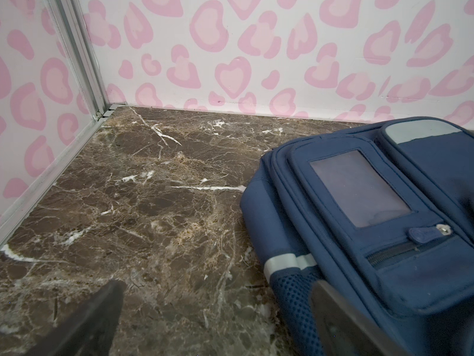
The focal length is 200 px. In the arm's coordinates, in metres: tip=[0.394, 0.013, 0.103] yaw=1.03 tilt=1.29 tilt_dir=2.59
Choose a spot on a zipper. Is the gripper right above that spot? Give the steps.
Zipper: pixel (391, 252)
Spot straight below the gripper: (207, 340)
Offset right in the picture ≈ 0.147 m
Offset up in the picture ≈ 0.044 m
Picture right, in the arm's axes = (cos(yaw), sin(yaw)) = (cos(1.03), sin(1.03)) = (0.515, 0.857)
Picture up, in the arm's axes = (-sin(yaw), cos(yaw)) = (-0.857, 0.515)
Move = offset right × picture right + offset up × picture up = 0.147 × (0.515, 0.857) + 0.044 × (-0.857, 0.515) = (0.038, 0.149) m
Goal = tip + move = (0.394, 0.013) + (0.038, 0.149) = (0.432, 0.162) m
Length of the move = √(0.038² + 0.149²) = 0.154 m
Lined up (within 0.02 m)? 0.154 ≥ 0.02, so no
